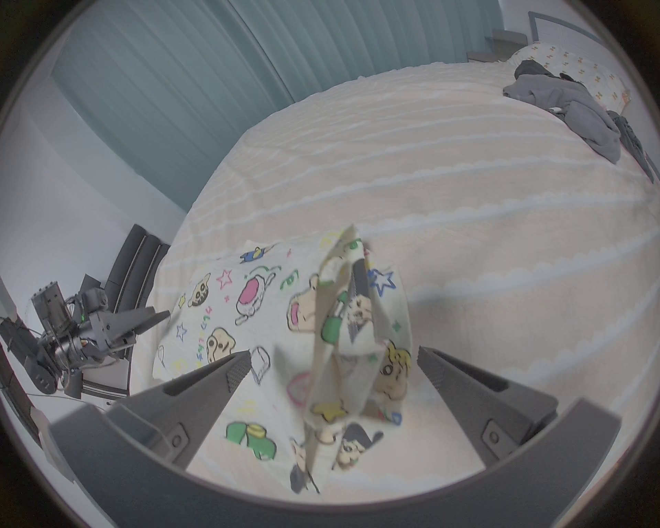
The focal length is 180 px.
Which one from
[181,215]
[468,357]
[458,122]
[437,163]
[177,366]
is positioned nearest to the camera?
[468,357]

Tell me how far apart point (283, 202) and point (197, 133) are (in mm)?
1559

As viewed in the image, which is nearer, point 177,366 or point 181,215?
point 177,366

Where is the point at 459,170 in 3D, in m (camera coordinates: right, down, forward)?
(0.165, -0.119, 0.178)

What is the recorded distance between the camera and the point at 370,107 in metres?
0.368

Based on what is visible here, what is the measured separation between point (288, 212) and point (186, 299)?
0.192 metres

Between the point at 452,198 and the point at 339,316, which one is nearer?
the point at 339,316

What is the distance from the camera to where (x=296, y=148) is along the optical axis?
38.7cm

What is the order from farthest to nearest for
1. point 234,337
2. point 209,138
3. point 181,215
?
1. point 181,215
2. point 209,138
3. point 234,337

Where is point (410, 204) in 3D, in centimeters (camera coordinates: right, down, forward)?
(9.1, -6.8, 18.5)

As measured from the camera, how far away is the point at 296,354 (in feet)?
0.350

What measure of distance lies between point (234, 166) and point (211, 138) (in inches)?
41.10

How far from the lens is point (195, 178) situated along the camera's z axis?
1.381m

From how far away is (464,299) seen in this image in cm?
12.2

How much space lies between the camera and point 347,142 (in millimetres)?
305

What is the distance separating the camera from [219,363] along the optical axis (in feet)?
0.217

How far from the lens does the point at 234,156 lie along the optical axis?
25.47 inches

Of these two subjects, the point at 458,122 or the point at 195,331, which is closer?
the point at 195,331

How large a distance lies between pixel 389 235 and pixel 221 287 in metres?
0.192

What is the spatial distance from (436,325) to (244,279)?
6.93 inches

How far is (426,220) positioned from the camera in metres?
0.168

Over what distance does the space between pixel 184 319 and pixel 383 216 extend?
0.274 m

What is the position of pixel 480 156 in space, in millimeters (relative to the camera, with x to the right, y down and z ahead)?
(206, -148, 174)
